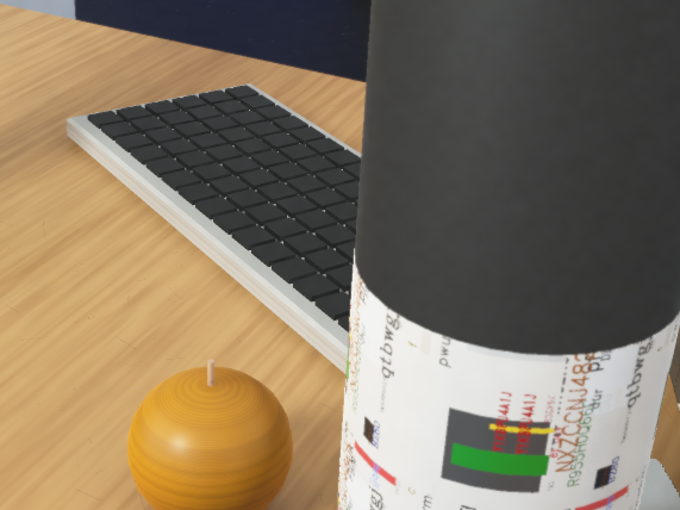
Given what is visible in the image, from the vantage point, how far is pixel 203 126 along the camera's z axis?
74.8cm

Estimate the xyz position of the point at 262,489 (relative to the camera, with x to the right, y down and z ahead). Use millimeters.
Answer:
(-28, 83, 443)

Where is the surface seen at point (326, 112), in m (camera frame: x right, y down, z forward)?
(-0.009, -0.093, 0.823)

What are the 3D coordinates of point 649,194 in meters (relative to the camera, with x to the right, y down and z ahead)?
(0.069, -0.013, 0.279)

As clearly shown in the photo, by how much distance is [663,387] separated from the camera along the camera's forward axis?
1.074ft

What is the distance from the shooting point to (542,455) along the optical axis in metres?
0.309

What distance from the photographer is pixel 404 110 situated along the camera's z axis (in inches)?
11.21

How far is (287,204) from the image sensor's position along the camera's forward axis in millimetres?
664

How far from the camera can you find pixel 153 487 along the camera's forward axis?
44.0 centimetres

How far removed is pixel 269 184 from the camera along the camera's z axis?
68.8 cm

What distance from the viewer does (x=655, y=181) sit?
278 millimetres

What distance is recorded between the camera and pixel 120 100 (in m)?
0.821
